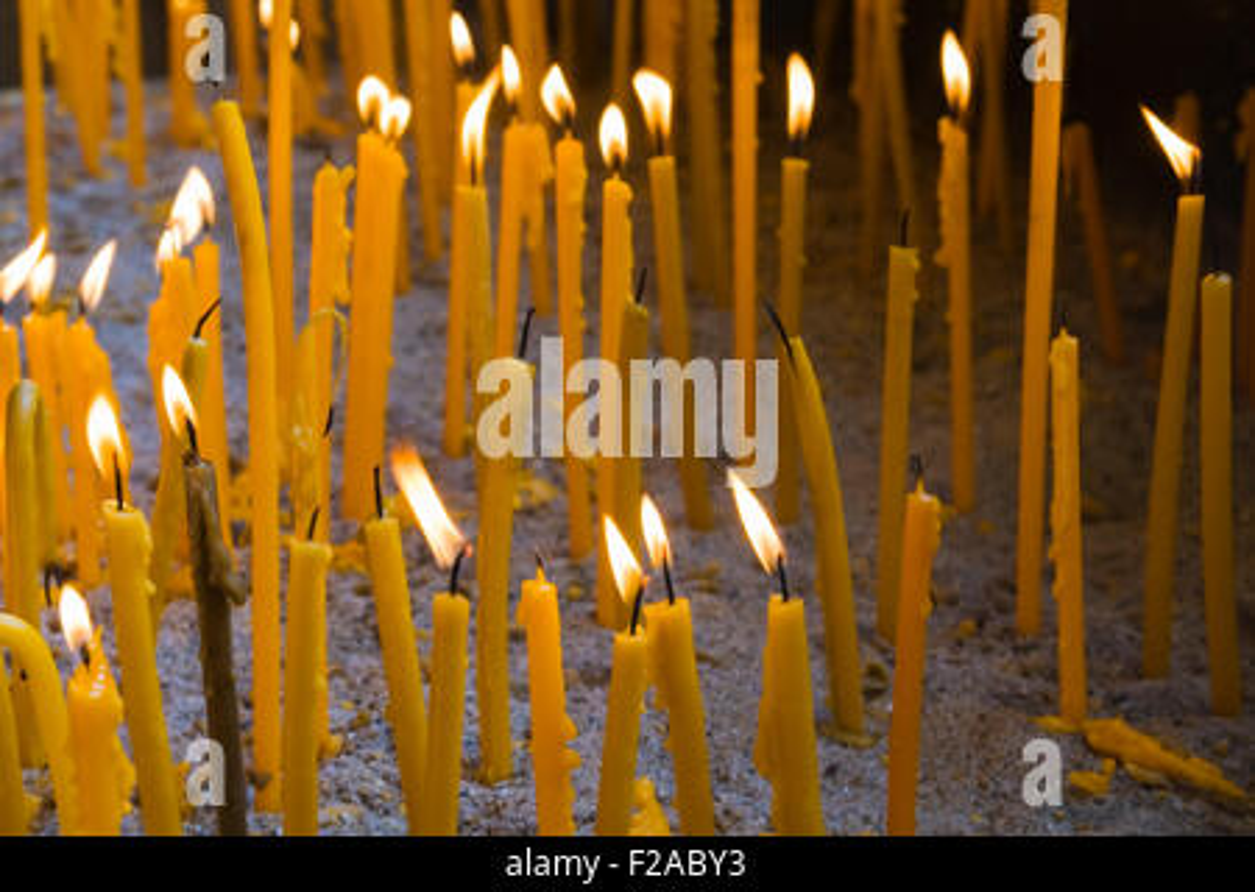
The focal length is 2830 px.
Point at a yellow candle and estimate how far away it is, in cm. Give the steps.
Pixel: (260, 450)
Endpoints: (232, 104), (271, 812)
Size in pixels = sqrt((271 - 232)^2 + (812 - 104)^2) = 709 px
True size ≈ 20.5 cm
Depth = focal length * true size / size in pixels = 2830 * 20.5 / 709 = 81.8 cm
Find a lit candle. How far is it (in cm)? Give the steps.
Pixel: (1172, 400)
Endpoints: (1155, 673), (1189, 143)
Size in pixels = sqrt((1189 - 1155)^2 + (673 - 143)^2) = 531 px
True size ≈ 16.6 cm
Depth = focal length * true size / size in pixels = 2830 * 16.6 / 531 = 88.5 cm
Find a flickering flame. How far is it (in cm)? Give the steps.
Pixel: (428, 505)
Endpoints: (397, 447), (453, 564)
Size in pixels = sqrt((453 - 397)^2 + (564 - 447)^2) = 130 px
True size ≈ 3.4 cm
Depth = focal length * true size / size in pixels = 2830 * 3.4 / 130 = 74.0 cm
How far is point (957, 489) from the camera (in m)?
1.010
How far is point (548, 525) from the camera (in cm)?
100.6
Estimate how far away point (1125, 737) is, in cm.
87.6
